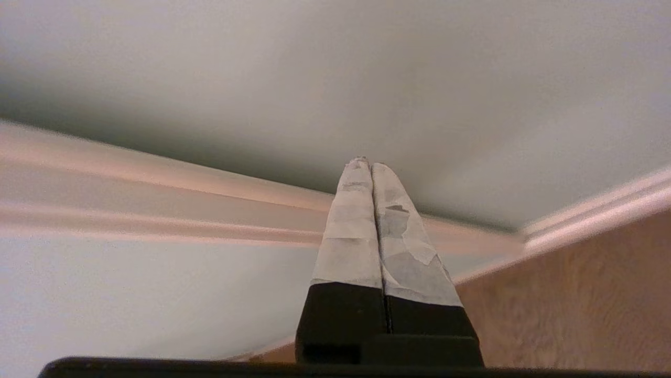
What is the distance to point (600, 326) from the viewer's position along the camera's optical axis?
0.621 meters

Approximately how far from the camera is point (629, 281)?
606 mm

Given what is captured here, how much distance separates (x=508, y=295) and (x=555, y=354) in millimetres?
131

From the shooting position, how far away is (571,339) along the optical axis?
2.110 ft

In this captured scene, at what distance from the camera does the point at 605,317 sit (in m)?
0.619

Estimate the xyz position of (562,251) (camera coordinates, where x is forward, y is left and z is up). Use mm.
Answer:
(670, -451, -122)

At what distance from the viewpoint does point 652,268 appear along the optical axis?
591 millimetres

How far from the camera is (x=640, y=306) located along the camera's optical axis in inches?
23.36

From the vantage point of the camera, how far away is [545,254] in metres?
0.686

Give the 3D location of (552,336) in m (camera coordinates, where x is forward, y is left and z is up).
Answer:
(0.662, -0.425, -0.288)

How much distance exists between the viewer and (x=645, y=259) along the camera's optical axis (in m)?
0.598
